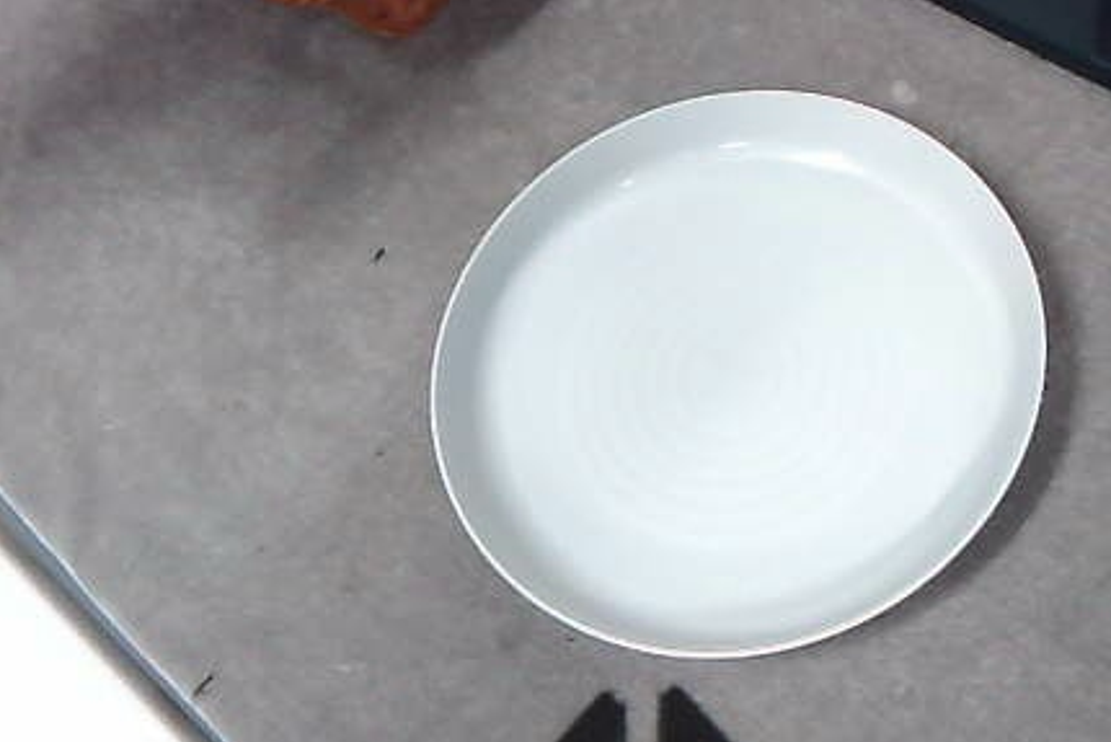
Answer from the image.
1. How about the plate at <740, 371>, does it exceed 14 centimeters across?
Yes
